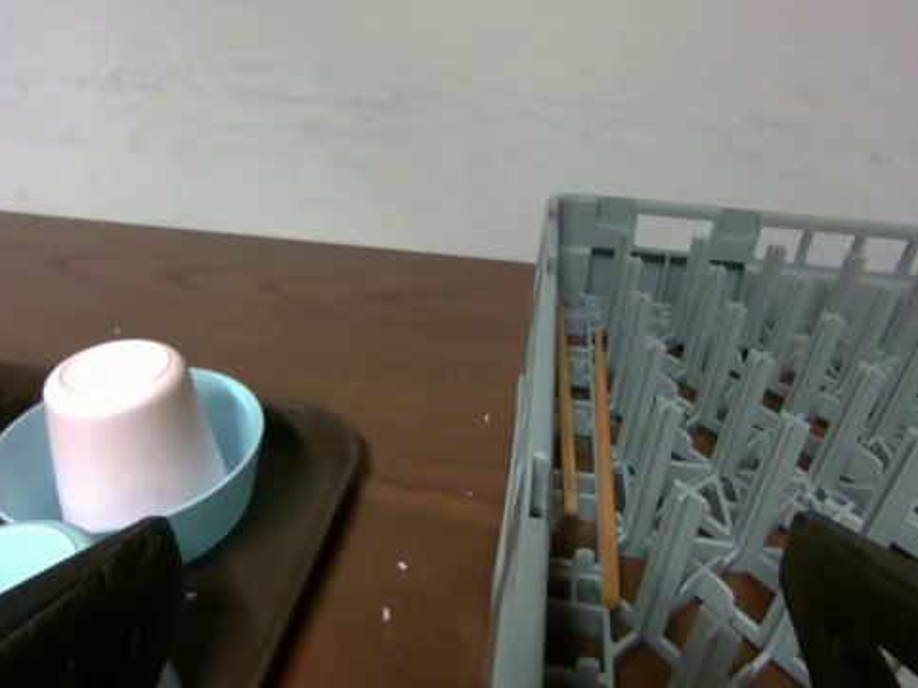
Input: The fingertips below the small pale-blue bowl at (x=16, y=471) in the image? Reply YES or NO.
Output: YES.
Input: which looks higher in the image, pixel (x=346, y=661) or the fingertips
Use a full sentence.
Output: In the image, the fingertips appear higher than pixel (x=346, y=661).
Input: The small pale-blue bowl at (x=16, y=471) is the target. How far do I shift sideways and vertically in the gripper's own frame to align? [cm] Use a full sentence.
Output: To line the gripper up with the small pale-blue bowl at (x=16, y=471) in its own frame, it should move 20.4 cm to the left and 9.7 cm down.
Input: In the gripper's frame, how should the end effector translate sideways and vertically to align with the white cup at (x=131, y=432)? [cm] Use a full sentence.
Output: The in-plane displacement from the gripper axis to the white cup at (x=131, y=432) amounts to 13.6 cm to the left and 6.6 cm down.
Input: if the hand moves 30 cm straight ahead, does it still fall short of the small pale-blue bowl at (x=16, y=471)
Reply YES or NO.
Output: NO
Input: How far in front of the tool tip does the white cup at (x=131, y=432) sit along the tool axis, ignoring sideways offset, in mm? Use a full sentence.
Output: Along the gripper's pointing direction, the white cup at (x=131, y=432) lies ahead of the fingertips by 139 mm.
